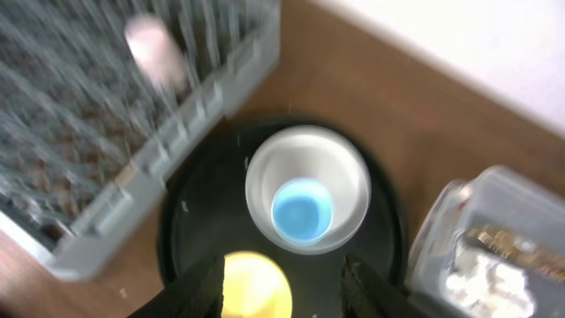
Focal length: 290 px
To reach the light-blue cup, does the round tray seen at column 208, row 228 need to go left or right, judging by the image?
right
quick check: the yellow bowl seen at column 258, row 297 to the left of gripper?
Yes.
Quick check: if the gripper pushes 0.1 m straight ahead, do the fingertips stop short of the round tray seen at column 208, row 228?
Yes.
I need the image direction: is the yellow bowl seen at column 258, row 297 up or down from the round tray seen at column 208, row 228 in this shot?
down
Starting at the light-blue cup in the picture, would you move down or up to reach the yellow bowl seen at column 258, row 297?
down
